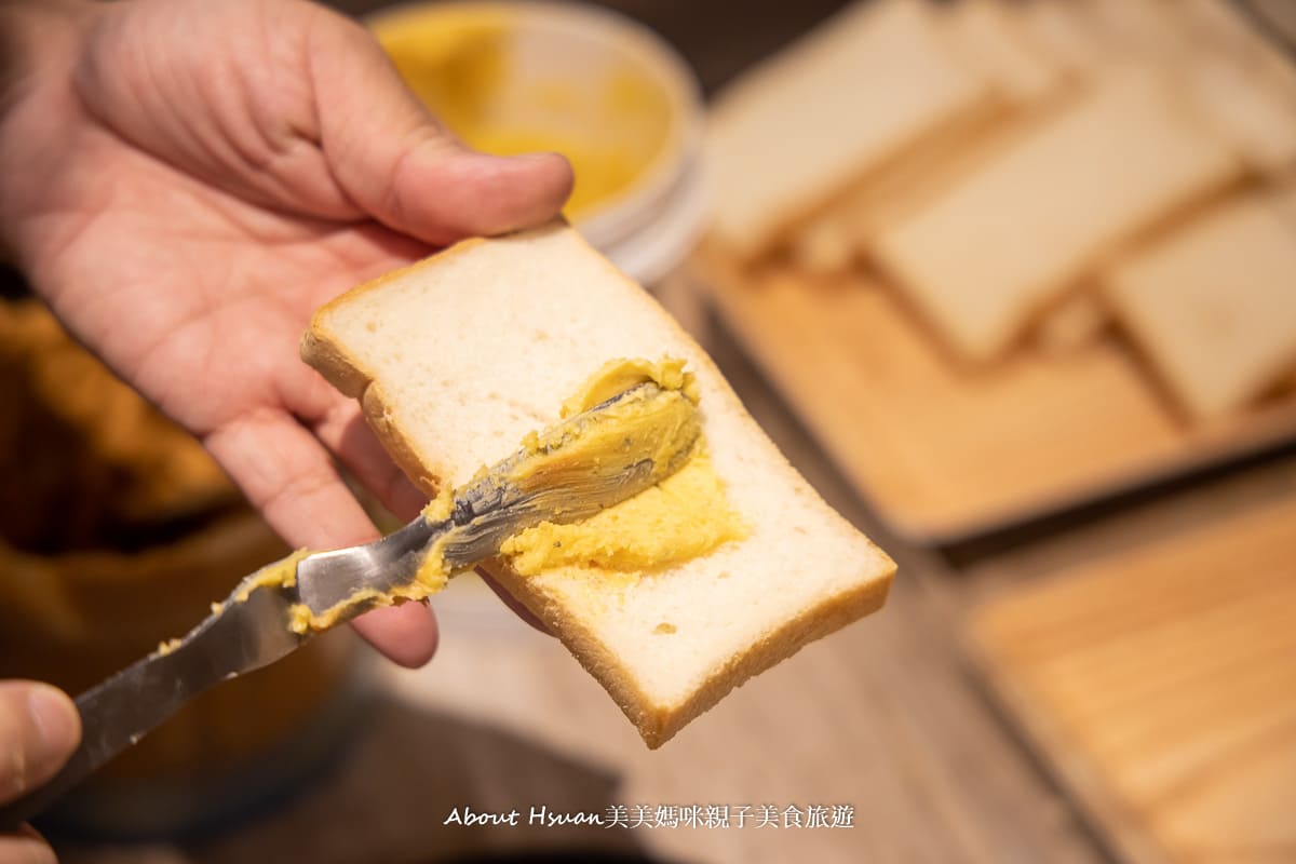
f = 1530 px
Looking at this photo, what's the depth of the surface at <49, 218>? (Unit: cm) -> Close to 38.3 centimeters.
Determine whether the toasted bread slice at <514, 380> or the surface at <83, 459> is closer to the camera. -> The toasted bread slice at <514, 380> sits closer.
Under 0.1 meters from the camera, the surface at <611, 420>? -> no
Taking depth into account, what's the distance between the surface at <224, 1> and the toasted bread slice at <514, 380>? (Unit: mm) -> About 126 millimeters apart.
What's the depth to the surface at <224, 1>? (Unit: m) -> The camera is 0.375 meters from the surface at <224, 1>.
